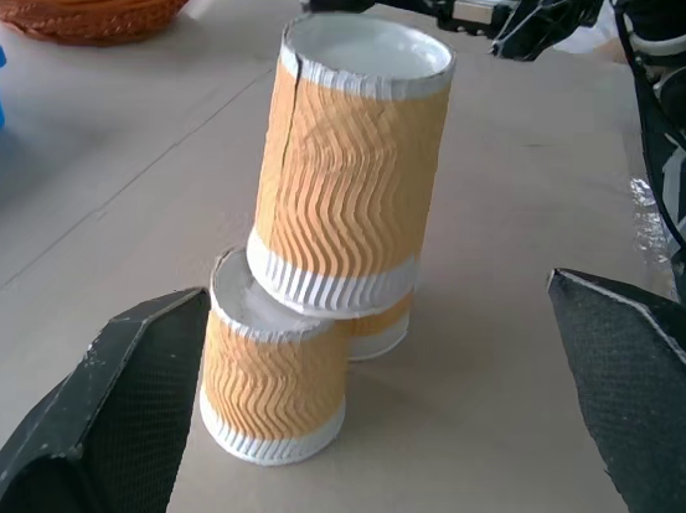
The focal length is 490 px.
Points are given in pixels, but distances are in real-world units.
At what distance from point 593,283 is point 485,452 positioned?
174 millimetres

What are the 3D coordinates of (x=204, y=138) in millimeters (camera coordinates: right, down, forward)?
(-114, -97, 405)

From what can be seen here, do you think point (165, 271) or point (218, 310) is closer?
point (218, 310)

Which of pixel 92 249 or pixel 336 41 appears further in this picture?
pixel 92 249

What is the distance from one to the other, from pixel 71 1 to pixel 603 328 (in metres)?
0.495

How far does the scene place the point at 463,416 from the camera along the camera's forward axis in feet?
0.812

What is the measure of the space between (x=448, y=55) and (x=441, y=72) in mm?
15

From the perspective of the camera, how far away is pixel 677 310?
0.072m

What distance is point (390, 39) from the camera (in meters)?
0.172

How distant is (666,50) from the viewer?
0.318 metres

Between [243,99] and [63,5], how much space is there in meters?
0.169

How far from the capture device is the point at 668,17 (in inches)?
11.85

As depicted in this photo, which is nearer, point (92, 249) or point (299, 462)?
point (299, 462)

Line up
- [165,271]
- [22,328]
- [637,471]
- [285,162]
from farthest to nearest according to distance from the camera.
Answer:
[165,271] → [22,328] → [285,162] → [637,471]

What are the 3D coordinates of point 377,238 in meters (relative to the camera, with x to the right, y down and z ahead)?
(0.012, -0.006, 0.168)

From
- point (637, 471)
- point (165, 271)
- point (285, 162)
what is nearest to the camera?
point (637, 471)

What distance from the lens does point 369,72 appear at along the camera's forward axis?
0.156m

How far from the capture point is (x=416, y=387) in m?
0.257

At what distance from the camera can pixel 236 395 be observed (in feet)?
0.631

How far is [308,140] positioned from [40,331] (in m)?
0.195

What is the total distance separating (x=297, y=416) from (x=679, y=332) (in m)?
0.158

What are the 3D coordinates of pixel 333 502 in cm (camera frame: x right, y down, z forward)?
(-0.4, 10.7, 20.9)

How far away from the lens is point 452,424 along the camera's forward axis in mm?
244
